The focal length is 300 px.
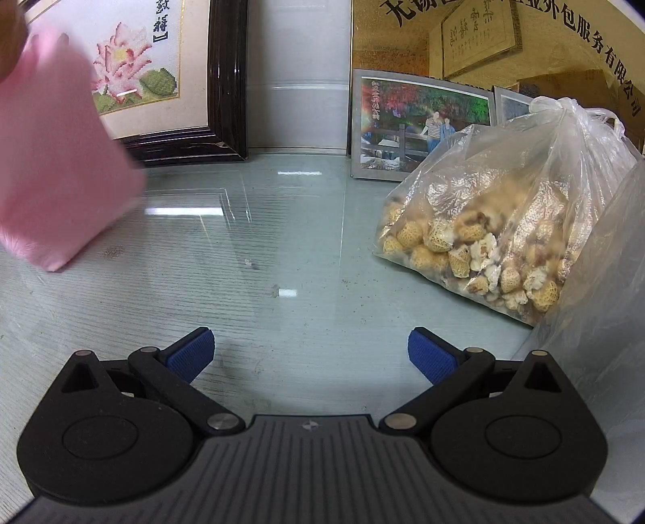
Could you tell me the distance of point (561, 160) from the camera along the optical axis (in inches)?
5.45

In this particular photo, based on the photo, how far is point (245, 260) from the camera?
0.221 meters

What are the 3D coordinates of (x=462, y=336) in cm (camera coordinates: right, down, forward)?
(9.1, 4.4, 16.4)

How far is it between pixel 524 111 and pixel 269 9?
1.242ft

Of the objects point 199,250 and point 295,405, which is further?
point 199,250

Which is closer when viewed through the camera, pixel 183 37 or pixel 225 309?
pixel 225 309

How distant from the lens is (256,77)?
0.369 meters

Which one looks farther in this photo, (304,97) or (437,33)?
(304,97)

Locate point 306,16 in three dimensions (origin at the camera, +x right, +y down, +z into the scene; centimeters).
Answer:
(-0.9, -34.2, 31.0)

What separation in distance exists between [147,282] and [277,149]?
0.940 feet

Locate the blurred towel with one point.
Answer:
(53, 161)

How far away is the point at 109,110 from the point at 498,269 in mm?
526

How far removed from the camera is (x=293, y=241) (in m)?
0.241

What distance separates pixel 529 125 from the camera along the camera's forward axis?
6.55 inches

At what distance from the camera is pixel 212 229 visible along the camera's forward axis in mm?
255

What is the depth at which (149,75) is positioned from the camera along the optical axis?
320 millimetres

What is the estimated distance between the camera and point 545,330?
0.411 ft

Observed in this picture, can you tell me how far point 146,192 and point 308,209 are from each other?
207 mm
